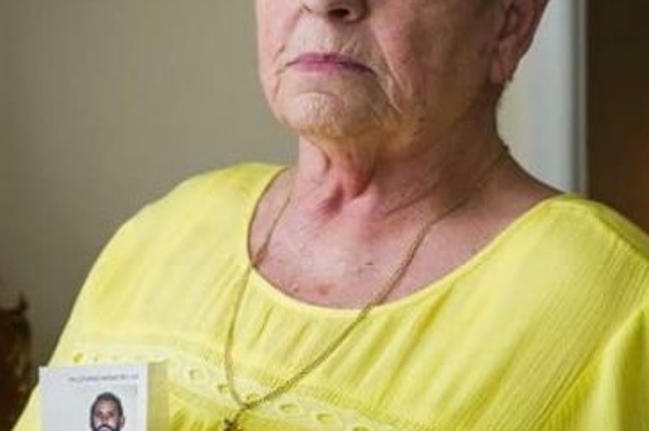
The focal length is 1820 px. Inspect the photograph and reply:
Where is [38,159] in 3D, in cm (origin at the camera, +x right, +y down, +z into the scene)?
(-41, -8, 262)

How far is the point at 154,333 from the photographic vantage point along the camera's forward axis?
4.99 ft

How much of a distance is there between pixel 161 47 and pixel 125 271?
3.51 feet

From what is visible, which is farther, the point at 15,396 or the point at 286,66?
the point at 15,396

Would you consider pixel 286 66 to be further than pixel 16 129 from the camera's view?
No

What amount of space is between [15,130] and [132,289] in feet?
3.56

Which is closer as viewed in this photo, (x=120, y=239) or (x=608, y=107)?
(x=120, y=239)

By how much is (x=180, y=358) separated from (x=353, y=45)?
293 mm

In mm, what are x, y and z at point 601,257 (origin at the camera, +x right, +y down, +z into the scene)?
(204, 31, 1366)

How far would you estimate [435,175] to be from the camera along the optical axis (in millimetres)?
1467

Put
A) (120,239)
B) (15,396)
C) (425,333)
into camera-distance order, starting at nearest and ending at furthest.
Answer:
(425,333) → (120,239) → (15,396)

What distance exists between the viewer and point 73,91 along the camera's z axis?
262 cm

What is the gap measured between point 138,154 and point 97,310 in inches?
41.8

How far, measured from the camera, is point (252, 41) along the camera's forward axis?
264 cm

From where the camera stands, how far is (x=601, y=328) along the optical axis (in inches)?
52.8

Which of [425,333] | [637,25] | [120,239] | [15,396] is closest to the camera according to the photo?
[425,333]

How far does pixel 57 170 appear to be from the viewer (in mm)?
2622

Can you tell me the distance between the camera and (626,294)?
1347mm

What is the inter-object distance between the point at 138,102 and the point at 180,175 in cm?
12

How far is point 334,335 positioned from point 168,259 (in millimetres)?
237

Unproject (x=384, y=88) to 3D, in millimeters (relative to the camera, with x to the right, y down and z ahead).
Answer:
(46, -98, 1403)

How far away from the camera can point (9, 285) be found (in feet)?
8.57

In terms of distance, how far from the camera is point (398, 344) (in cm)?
138
